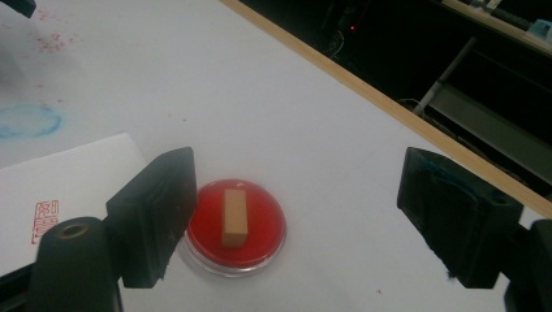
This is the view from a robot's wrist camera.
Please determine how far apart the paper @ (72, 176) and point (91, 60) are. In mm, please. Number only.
174
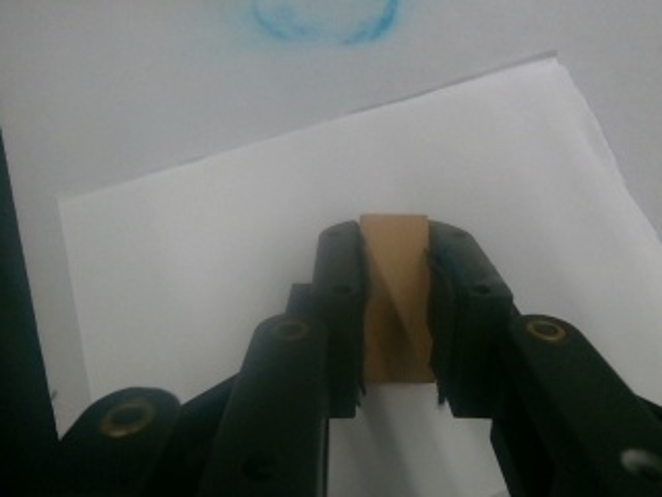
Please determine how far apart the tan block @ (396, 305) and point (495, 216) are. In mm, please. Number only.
47
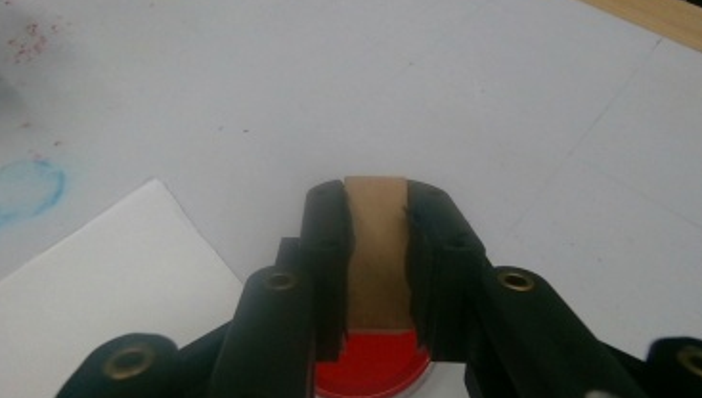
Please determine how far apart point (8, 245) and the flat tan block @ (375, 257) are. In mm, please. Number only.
218
